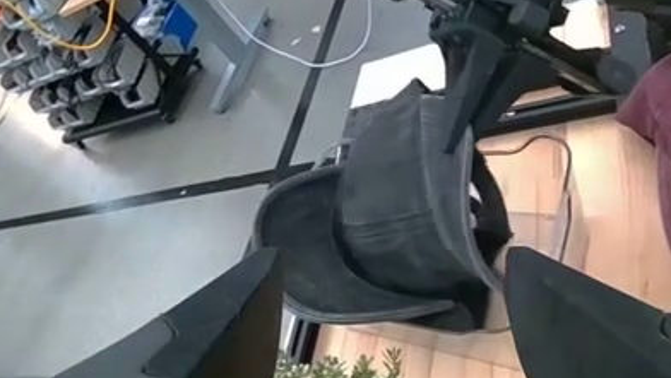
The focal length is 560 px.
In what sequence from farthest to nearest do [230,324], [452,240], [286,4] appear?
[286,4] > [452,240] > [230,324]

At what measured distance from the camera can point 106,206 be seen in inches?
116.14

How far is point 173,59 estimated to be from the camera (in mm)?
3234

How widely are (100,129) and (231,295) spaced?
351.3 centimetres

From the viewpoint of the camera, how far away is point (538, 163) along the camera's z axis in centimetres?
55.4

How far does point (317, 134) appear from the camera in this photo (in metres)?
2.345

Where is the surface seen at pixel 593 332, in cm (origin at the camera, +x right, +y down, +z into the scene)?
(3.5, 2.0, 7.5)

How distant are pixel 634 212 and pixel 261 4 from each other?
3.267 m

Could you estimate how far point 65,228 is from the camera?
304.1cm

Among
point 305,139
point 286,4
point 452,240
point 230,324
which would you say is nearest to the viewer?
point 230,324

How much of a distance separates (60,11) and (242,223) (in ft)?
4.475

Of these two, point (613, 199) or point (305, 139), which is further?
point (305, 139)

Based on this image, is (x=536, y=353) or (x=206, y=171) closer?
(x=536, y=353)

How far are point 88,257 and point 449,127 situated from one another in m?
2.726

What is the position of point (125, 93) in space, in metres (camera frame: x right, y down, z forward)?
(-1.161, -0.531, 3.075)

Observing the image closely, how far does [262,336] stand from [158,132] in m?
3.224

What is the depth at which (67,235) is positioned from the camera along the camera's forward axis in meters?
2.976

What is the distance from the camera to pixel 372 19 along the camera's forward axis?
2.654 meters

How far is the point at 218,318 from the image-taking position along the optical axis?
0.245 feet

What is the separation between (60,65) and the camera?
9.550ft

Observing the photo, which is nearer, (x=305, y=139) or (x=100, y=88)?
(x=305, y=139)

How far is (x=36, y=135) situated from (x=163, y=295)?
8.319 ft

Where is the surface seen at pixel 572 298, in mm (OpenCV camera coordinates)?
(35, 16, 81)
